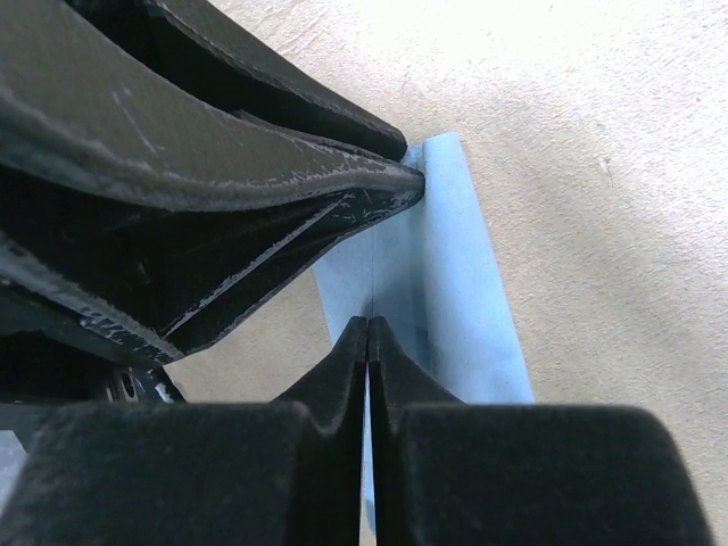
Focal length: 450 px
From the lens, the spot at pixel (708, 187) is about 11.1 cm away.
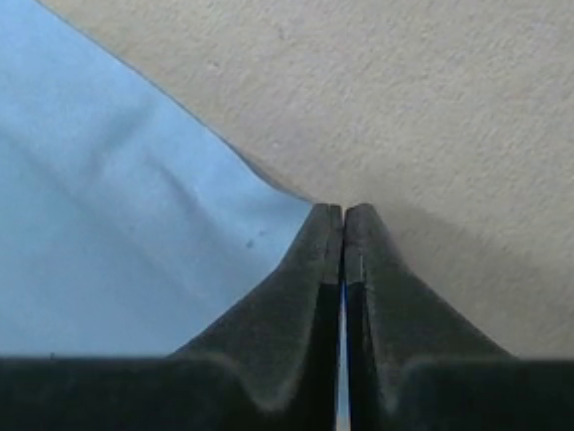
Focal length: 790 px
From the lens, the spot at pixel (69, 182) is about 17.4 cm away.
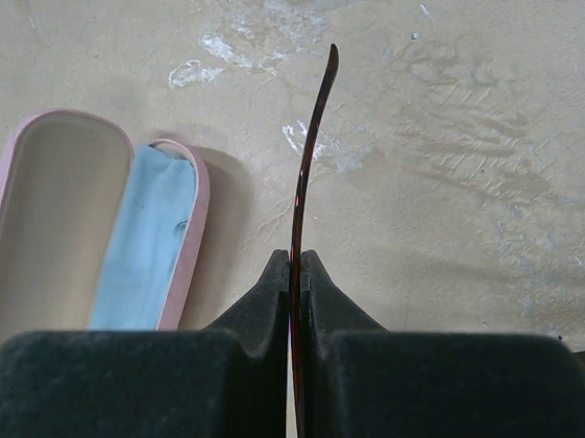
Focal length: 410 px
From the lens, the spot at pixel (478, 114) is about 18.7 cm away.
